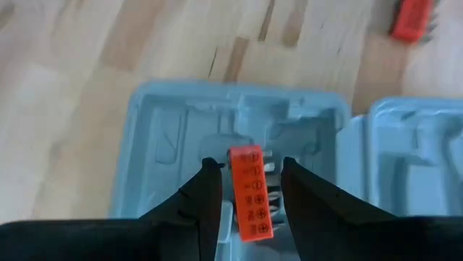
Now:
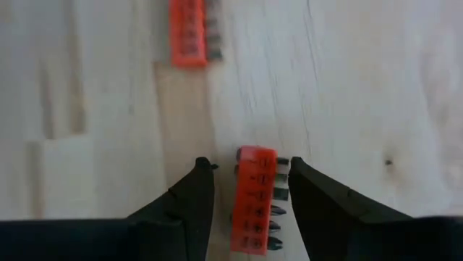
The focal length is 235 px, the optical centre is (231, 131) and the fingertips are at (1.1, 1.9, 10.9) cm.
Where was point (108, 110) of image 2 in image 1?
[320, 42]
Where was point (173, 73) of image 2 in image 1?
[382, 40]
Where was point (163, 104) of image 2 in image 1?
[367, 57]
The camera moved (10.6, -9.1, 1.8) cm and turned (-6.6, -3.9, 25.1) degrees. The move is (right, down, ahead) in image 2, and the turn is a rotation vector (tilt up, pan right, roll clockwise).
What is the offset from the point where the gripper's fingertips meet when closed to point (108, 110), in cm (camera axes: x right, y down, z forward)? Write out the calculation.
Match in image 1: (320, 42)
Lens distortion: small
Without the rotation = (320, 42) rotated by (6.6, 3.9, -25.1) degrees = (288, -29)
Parallax in x = 288 - 108 = 180 px
Pixels from centre = 288 - 231 = 57 px
Depth = (focal length * move right - pixels from centre * move ahead) / parallax = (235 * 10.6 - 57 * 1.8) / 180 = (2491 - 102.6) / 180 = 2388.4 / 180 = 13.3 cm
Right of the camera = (x - centre x) * depth / focal length = (108 - 231) * 13.3 / 235 = -7.0 cm
Down from the camera = (y - centre y) * depth / focal length = (110 - 131) * 13.3 / 235 = -1.2 cm
Offset = (right, down, depth) - fingertips = (-7.0, -1.2, 13.3) - (1.1, 1.9, 10.9) = (-8.1, -3.1, 2.4) cm
Would the fingertips close on that exact spot? no
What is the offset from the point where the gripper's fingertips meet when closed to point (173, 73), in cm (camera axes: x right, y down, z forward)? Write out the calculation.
Match in image 1: (382, 40)
Lens distortion: small
Without the rotation = (382, 40) rotated by (6.6, 3.9, -25.1) degrees = (351, -64)
Parallax in x = 351 - 173 = 178 px
Pixels from centre = 351 - 231 = 120 px
Depth = (focal length * move right - pixels from centre * move ahead) / parallax = (235 * 10.6 - 120 * 1.8) / 178 = (2491 - 216) / 178 = 2275 / 178 = 12.8 cm
Right of the camera = (x - centre x) * depth / focal length = (173 - 231) * 12.8 / 235 = -3.2 cm
Down from the camera = (y - centre y) * depth / focal length = (73 - 131) * 12.8 / 235 = -3.2 cm
Offset = (right, down, depth) - fingertips = (-3.2, -3.2, 12.8) - (1.1, 1.9, 10.9) = (-4.3, -5.1, 1.9) cm
Would the fingertips close on that exact spot? no
